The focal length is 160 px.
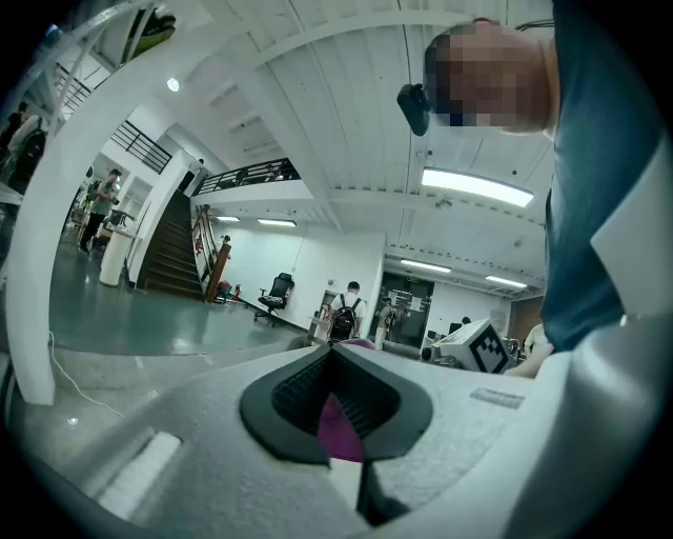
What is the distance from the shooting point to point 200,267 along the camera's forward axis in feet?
10.795

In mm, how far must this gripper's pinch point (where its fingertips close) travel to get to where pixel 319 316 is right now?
3251

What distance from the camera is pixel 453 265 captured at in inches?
135.44

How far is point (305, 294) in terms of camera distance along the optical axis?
11.535 feet

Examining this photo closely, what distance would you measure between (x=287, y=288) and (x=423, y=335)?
14.667 feet

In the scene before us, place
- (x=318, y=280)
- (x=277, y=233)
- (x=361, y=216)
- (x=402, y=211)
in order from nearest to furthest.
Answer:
(x=402, y=211) < (x=361, y=216) < (x=318, y=280) < (x=277, y=233)

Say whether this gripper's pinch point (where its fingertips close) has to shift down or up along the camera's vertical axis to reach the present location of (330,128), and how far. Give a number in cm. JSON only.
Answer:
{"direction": "up", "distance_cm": 159.4}

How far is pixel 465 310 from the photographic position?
14.117ft

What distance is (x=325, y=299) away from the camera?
326.7 cm

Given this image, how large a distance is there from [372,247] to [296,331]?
95.78 inches

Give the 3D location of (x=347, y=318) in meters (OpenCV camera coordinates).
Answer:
(0.096, 0.361, 1.073)

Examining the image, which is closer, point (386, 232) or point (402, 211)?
point (402, 211)

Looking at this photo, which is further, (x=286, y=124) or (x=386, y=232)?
(x=386, y=232)

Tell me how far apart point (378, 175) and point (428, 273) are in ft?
12.560

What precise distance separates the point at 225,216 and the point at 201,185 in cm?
231.2

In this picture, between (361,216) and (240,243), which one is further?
(240,243)

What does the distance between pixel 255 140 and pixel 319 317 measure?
741.0 centimetres

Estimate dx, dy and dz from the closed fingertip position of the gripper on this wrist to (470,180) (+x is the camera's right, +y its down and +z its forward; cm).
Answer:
(123.3, -83.6, 96.2)

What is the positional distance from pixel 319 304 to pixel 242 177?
4232 mm

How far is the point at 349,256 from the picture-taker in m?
3.453

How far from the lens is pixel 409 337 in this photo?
4.703 m

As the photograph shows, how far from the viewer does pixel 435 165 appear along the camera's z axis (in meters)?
1.474

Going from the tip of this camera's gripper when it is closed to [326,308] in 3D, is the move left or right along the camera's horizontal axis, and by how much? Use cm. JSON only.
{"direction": "left", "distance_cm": 15.6}

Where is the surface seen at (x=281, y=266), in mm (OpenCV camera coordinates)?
(-1326, 4, 3913)

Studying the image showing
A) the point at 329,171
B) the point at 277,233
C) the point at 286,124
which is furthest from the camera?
the point at 277,233

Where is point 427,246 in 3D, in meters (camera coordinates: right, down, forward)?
(2.167, -0.459, 3.354)

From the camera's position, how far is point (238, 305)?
11.772ft
